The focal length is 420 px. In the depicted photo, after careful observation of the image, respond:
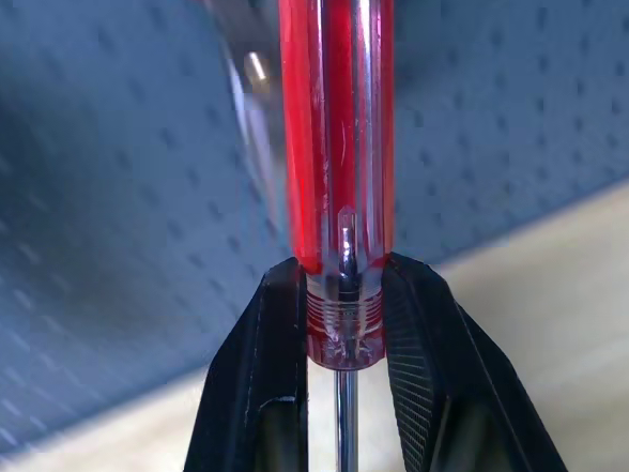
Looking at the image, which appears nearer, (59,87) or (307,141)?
(307,141)

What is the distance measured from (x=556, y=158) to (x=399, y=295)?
0.275 m

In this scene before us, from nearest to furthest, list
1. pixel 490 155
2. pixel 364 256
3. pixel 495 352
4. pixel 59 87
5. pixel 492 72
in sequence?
pixel 495 352 → pixel 364 256 → pixel 59 87 → pixel 492 72 → pixel 490 155

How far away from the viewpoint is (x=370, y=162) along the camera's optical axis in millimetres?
79

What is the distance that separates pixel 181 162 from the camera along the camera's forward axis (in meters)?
0.231

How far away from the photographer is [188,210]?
251mm

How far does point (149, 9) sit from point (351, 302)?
169 mm

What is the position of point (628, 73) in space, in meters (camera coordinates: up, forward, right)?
(0.105, 0.270, 0.201)

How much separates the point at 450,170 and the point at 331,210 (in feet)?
0.721

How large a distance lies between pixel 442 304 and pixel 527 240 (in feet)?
0.837

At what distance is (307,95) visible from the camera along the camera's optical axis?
0.246ft

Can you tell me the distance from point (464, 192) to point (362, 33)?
0.245m

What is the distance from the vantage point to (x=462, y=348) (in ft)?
0.217

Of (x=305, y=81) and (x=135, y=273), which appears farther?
(x=135, y=273)

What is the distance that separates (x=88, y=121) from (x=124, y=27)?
51 mm

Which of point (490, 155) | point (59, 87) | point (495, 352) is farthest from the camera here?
point (490, 155)

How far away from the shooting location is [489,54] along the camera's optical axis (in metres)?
0.237

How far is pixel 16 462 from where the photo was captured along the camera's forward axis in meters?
0.316

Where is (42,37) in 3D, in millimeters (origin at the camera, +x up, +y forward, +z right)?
(89, 183, -122)

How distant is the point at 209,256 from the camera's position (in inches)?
10.84

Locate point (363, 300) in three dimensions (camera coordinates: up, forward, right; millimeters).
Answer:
(-14, 92, 11)

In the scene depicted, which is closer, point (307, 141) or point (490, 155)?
point (307, 141)

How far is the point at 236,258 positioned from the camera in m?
0.282
